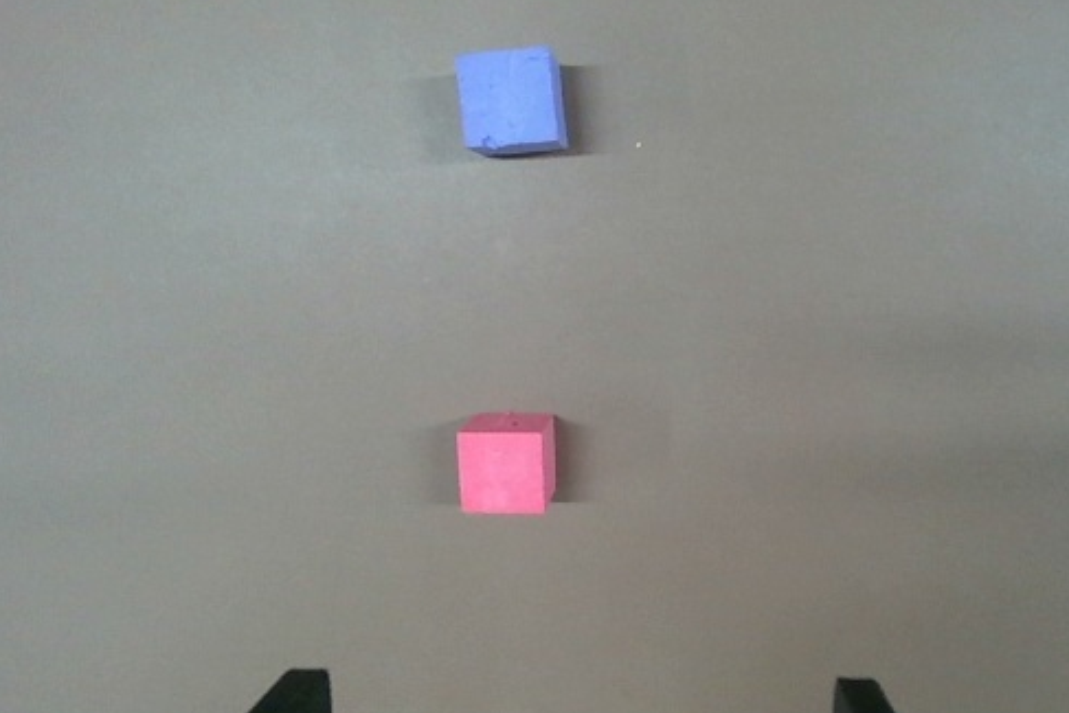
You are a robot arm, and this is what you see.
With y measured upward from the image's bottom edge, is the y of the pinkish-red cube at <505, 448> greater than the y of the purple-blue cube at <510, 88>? no
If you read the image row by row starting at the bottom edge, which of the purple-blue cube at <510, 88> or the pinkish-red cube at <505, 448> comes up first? the pinkish-red cube
